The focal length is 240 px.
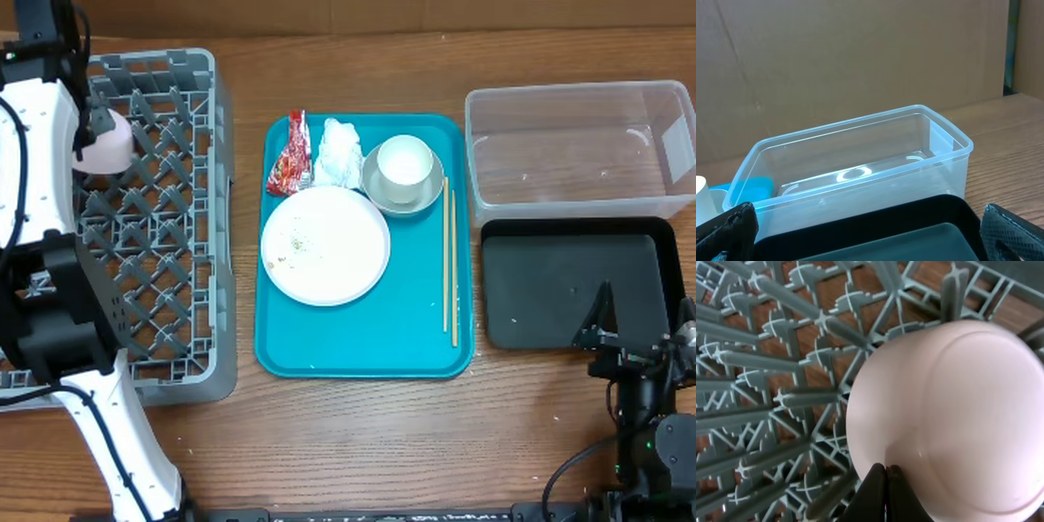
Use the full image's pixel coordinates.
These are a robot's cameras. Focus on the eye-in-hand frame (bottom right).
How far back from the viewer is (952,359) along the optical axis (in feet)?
0.315

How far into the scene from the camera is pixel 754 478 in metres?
0.237

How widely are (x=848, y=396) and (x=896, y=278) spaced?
105 millimetres

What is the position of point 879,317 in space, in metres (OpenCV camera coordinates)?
(0.009, -0.063, 0.199)

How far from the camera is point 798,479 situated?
0.760 ft

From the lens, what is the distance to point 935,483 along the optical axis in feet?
0.289

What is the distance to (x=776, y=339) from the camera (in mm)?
240

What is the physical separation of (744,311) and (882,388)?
20.7 cm

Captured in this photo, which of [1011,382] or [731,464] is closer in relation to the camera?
[1011,382]

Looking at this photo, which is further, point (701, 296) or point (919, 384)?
point (701, 296)

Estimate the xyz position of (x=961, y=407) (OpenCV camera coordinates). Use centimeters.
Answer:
(3.7, 0.6, 9.3)

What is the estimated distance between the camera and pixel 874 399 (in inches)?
4.29

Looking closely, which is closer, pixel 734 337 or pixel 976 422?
pixel 976 422

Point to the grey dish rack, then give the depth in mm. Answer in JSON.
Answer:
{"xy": [740, 391], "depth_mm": 241}

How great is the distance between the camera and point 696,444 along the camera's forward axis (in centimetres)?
26.6

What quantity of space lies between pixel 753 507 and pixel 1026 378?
0.218 metres

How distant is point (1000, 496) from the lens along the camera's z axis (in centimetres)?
9.0

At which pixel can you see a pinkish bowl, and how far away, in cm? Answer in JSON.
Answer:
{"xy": [958, 420], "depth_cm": 9.2}
